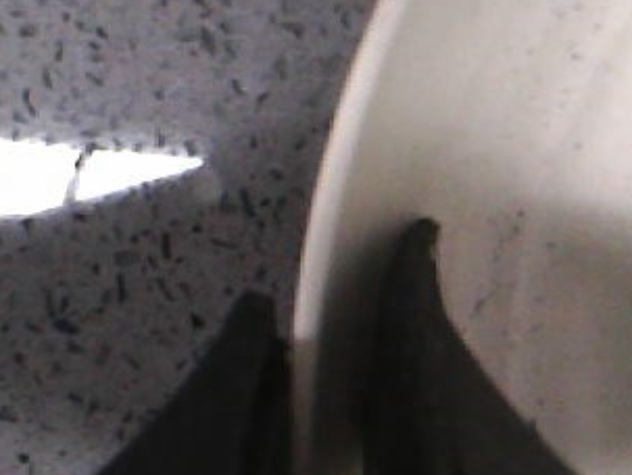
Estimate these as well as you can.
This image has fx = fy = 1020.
viewer distance to the spot at pixel [445, 192] - 0.13 m
d(the spot at pixel [190, 86], the spot at pixel [351, 173]) - 0.03 m
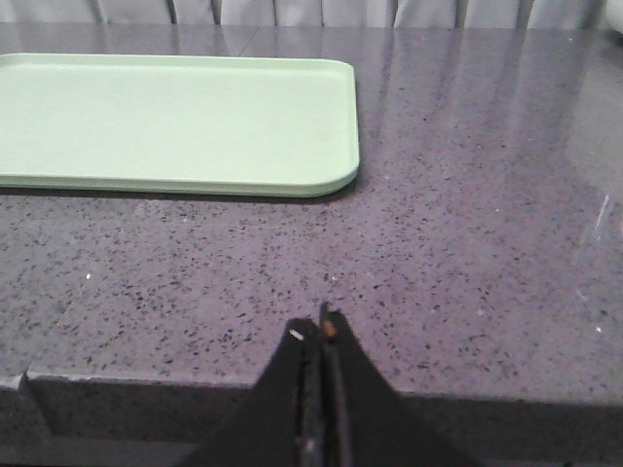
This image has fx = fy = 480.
viewer distance to the spot at pixel [18, 125] - 0.37 m
d(the spot at pixel [294, 253], the spot at pixel [41, 387]) - 0.12 m
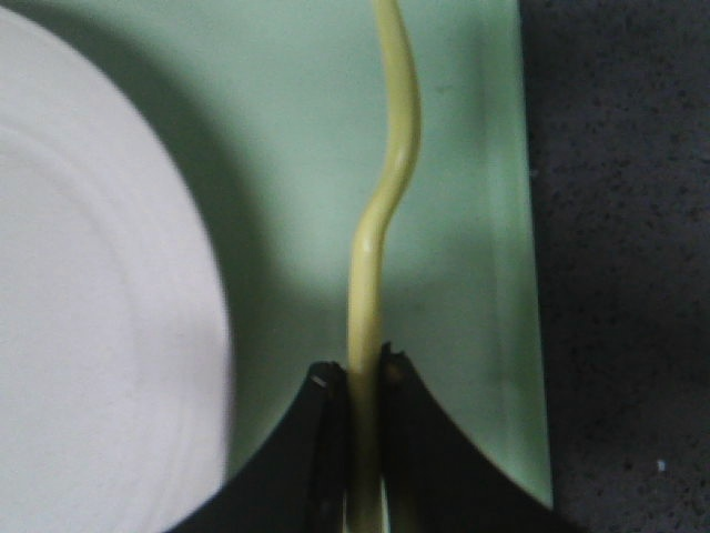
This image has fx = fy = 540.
viewer distance to the spot at pixel [424, 461] - 0.08 m
d(the spot at pixel [236, 268], the spot at pixel [295, 283]) - 0.02 m
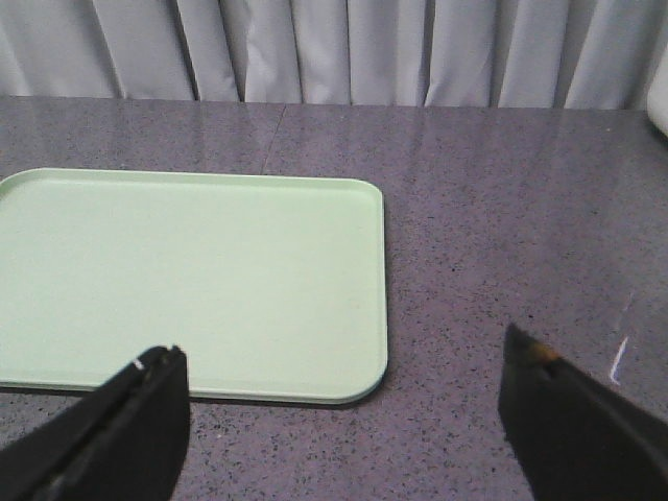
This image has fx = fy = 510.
viewer distance to the spot at pixel [117, 482] - 0.08 m
d(the spot at pixel [343, 243], the spot at pixel [604, 111]) - 0.47 m
